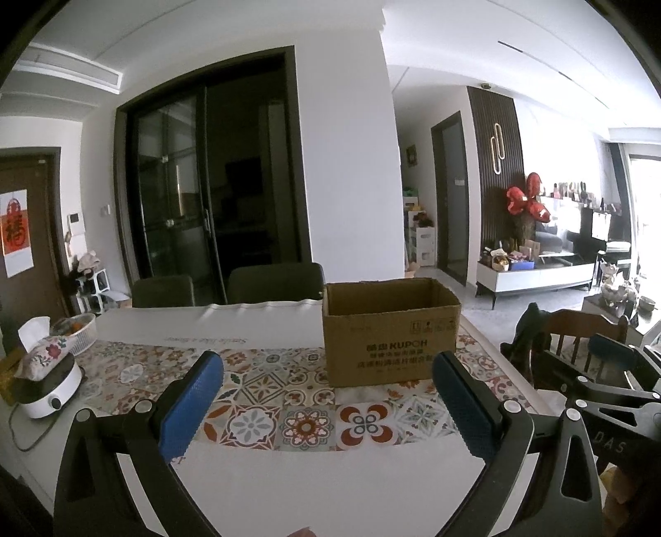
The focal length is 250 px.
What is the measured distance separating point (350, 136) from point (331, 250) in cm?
72.2

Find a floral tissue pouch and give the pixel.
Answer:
(40,355)

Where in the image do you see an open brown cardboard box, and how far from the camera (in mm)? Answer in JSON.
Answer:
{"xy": [390, 331], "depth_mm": 383}

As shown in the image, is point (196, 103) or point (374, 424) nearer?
point (374, 424)

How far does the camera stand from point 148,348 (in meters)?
0.576

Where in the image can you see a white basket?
[78, 331]

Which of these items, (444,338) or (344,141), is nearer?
(444,338)

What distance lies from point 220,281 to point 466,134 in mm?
2781

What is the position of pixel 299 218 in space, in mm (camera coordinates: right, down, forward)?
(-170, -377, 1499)

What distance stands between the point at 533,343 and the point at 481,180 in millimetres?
2250

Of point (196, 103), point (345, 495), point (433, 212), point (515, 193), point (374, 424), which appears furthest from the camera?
point (433, 212)

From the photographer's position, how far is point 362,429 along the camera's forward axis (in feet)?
1.082

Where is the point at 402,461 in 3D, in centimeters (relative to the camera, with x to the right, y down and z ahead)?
(10.0, 24.0, 26.4)

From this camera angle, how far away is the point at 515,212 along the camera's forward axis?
2.036 m

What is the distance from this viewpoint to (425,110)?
2.753 metres

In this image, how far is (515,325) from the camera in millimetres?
1760

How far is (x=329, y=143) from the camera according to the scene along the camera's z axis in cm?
136.2

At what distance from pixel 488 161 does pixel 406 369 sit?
101.11 inches

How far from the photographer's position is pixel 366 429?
33.1 cm

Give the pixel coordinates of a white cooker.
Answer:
(49, 388)

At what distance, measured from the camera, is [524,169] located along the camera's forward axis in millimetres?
1971
